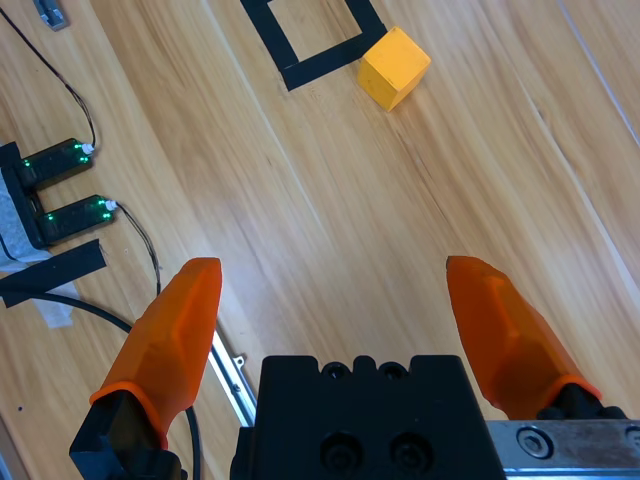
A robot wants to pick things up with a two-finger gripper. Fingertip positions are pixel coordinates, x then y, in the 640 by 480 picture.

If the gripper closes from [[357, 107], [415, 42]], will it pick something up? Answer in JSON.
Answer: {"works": true}

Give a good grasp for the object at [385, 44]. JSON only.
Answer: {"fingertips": [[339, 91], [438, 64]]}

